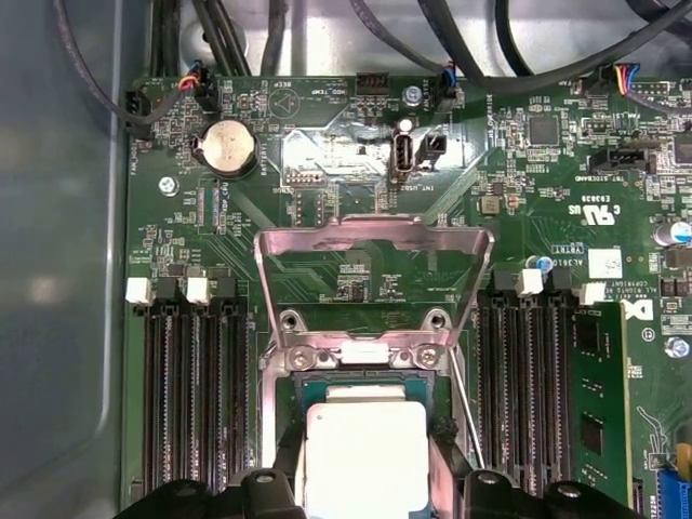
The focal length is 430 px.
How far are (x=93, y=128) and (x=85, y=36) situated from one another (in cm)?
3.0

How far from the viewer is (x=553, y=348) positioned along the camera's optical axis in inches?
6.24

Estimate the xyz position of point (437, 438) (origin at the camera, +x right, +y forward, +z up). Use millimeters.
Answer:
(31, 144, -58)

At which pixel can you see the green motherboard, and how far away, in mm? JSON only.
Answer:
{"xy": [519, 195], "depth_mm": 167}

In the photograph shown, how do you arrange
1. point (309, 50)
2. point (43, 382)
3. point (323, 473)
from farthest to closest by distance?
point (309, 50)
point (323, 473)
point (43, 382)

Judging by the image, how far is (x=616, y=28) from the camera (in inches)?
7.32

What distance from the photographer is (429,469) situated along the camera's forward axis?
14.7 centimetres

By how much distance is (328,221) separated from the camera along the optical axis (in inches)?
6.52

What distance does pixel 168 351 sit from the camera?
0.16m

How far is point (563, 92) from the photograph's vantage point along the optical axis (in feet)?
0.56

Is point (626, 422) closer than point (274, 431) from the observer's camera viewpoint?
Yes

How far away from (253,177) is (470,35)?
0.11 m

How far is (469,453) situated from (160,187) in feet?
0.51

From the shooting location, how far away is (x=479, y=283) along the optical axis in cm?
16.2

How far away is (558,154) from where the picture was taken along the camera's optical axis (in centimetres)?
16.8

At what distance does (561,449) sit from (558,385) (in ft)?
0.08

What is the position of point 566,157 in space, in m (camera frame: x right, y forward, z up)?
(0.088, 0.168, 0.043)

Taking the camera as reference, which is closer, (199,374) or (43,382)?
(43,382)

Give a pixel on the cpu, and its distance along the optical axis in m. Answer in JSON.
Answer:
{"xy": [363, 453], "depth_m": 0.146}
